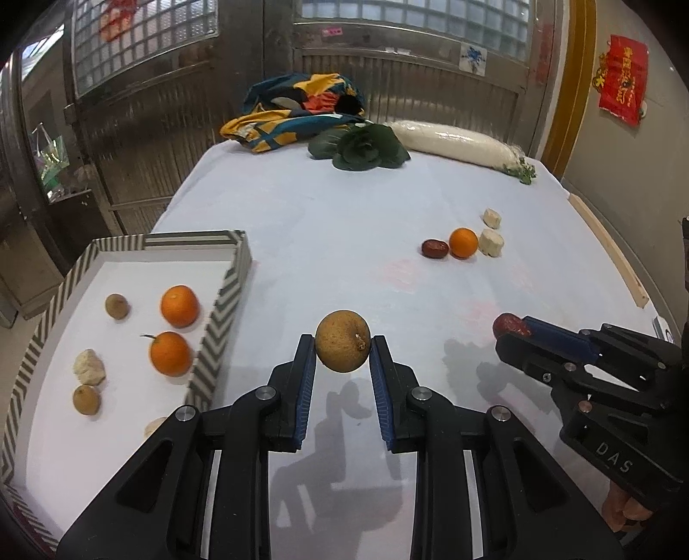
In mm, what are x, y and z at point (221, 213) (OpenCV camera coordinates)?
(-157, -86, 308)

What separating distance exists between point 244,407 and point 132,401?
15.7cm

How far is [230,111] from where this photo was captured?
574 millimetres

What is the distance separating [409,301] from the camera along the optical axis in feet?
0.732

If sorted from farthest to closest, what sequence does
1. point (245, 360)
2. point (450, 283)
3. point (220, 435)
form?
point (450, 283) > point (245, 360) > point (220, 435)

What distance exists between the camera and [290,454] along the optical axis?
135 mm

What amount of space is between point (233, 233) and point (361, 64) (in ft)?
1.902

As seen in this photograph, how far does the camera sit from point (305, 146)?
474mm

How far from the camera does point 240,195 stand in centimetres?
33.9

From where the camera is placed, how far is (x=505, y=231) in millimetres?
311

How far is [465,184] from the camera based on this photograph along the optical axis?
39.7cm

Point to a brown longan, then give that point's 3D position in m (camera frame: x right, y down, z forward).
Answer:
(343, 347), at (0.000, 0.028, 0.108)

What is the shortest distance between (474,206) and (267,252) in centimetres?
29.3

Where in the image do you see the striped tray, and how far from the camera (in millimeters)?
[224, 297], 180 millimeters

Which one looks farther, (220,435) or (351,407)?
(351,407)

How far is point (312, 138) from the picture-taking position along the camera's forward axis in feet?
1.664

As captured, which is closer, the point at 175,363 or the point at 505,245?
the point at 175,363

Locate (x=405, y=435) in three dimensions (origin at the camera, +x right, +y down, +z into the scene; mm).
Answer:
(18, 45, 66)

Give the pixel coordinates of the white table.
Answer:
(345,224)

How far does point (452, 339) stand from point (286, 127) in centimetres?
45.2
